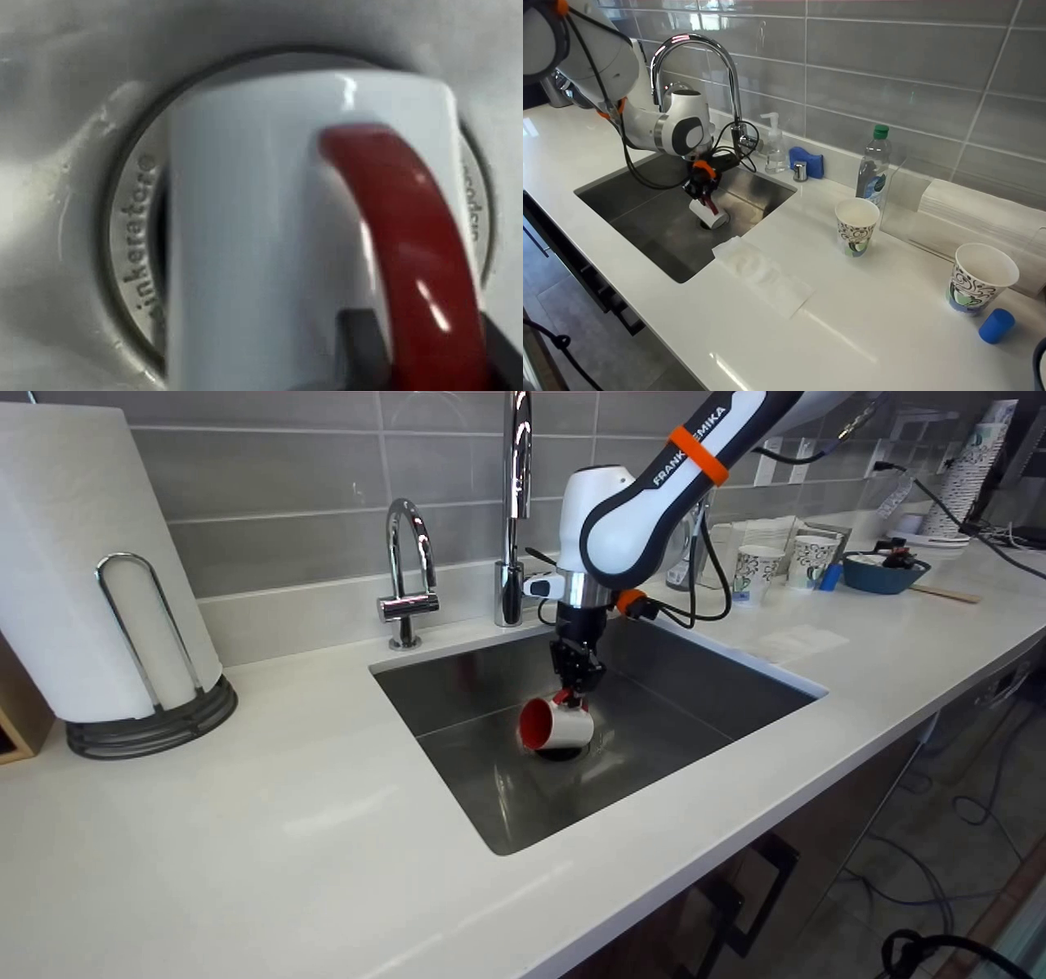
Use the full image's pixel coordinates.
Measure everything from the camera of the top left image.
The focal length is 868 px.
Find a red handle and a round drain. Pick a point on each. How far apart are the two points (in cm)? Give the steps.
Red handle: at (419, 265), depth ~ 14.3 cm
Round drain: at (134, 240), depth ~ 25.6 cm
Offset across the image ~ 6.5 cm
Depth offset = 25.6 - 14.3 = 11.3 cm
Distance = sqrt(offset across the image**2 + depth offset**2) = sqrt(6.5**2 + 11.3**2) = 13.0 cm
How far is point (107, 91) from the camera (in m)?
0.239
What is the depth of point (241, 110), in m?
0.190
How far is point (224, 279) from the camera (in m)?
0.187
